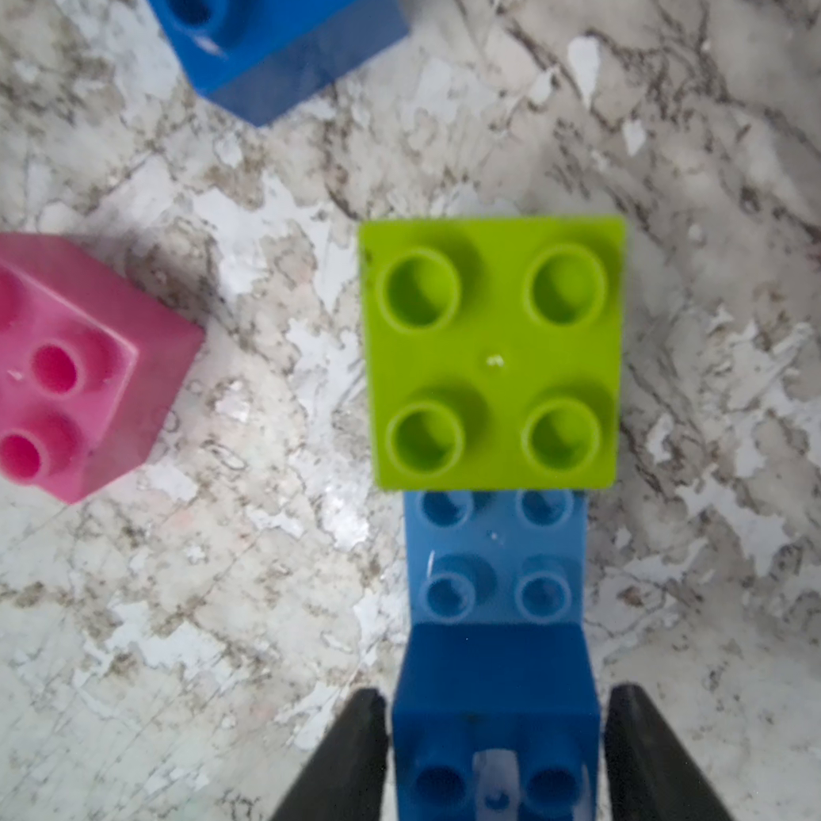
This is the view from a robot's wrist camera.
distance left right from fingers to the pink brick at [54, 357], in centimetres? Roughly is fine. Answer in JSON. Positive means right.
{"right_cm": -7}
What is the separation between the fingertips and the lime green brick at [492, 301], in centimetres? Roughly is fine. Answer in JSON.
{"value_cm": 7}
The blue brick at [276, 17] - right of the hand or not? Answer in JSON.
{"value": false}
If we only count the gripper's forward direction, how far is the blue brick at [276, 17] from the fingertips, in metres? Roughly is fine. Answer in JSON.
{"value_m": 0.03}
